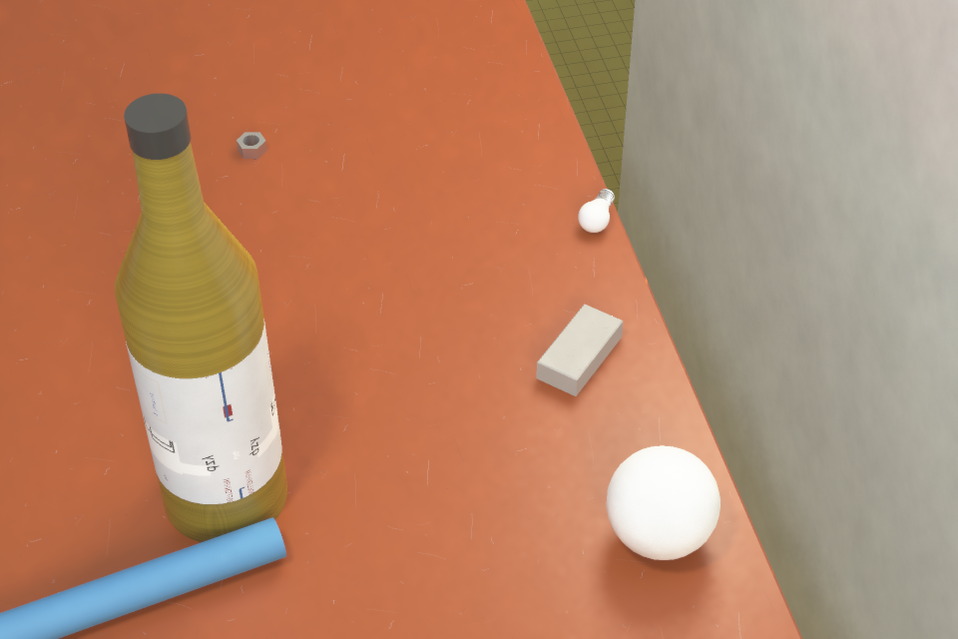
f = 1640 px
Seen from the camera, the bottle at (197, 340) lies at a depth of 33.6 inches.
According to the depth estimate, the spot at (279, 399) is 41.8 inches from the camera.
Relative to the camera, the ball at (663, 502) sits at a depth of 36.6 inches.
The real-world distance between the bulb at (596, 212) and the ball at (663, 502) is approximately 11.4 inches.
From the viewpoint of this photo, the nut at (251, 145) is 48.6 inches away.
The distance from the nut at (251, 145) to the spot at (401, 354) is 9.7 inches.
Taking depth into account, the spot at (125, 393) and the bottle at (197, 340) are 9.1 inches apart.
